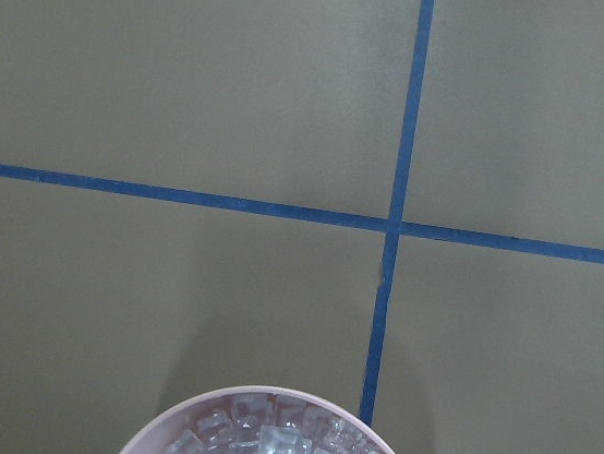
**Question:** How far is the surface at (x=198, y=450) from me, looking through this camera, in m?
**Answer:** It's 0.331 m away.

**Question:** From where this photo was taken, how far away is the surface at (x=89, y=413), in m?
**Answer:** Its depth is about 0.392 m.

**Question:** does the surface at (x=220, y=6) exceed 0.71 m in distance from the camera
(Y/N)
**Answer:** N

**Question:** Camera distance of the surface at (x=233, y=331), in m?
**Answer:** The depth is 0.385 m.

